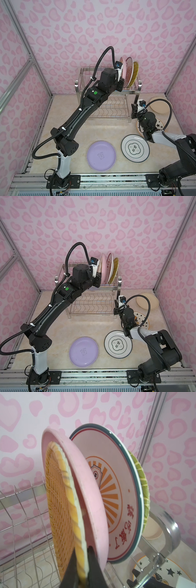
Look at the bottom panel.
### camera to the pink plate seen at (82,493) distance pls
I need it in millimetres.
about 84 mm

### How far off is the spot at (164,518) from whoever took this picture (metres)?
about 0.16 m

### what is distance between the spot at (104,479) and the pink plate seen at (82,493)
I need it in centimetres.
about 7 cm

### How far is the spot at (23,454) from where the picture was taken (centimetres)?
about 31 cm

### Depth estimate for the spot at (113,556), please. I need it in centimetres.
about 15 cm

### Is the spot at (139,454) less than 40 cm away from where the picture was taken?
no

